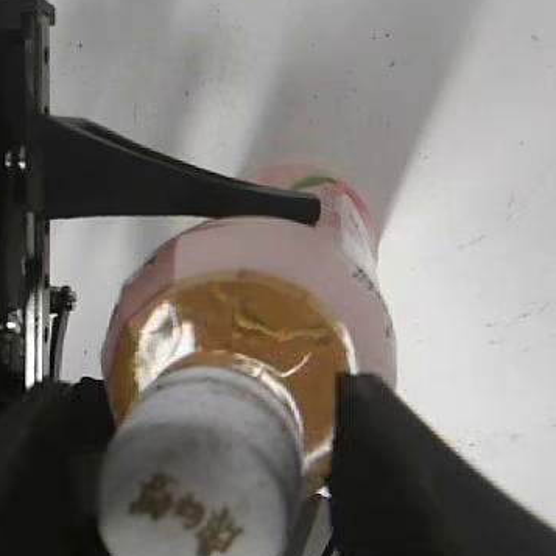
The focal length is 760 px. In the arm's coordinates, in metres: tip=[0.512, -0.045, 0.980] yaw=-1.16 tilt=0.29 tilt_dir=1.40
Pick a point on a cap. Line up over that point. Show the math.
Cap: at (204, 491)
Where the gripper would land: (203, 433)
Error right in the image ≈ 0.005 m
Error up in the image ≈ 0.001 m
Image right, in the arm's axes = (cos(yaw), sin(yaw)) = (cos(-1.16), sin(-1.16)) = (0.399, -0.917)
Image up, in the arm's axes = (-sin(yaw), cos(yaw)) = (0.917, 0.399)
Move = error right × image right + error up × image up = 0.005 × (0.399, -0.917) + 0.001 × (0.917, 0.399) = (0.003, -0.004) m
New position = tip + move = (0.512, -0.045) + (0.003, -0.004) = (0.515, -0.049) m
Distance to move = √(0.003² + (-0.004)²) = 0.005 m
Lined up already (within 0.02 m)? 0.005 < 0.02, so yes
